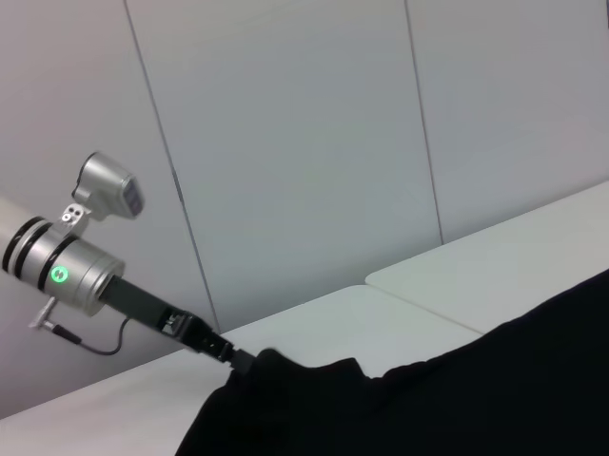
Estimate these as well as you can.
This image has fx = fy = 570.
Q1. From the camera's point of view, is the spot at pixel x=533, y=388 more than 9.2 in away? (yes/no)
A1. Yes

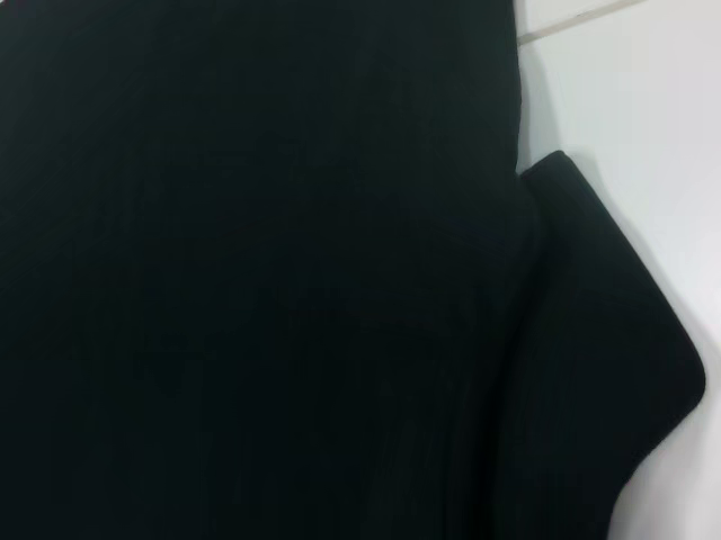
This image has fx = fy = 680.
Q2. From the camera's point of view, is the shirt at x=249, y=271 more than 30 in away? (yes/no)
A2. No

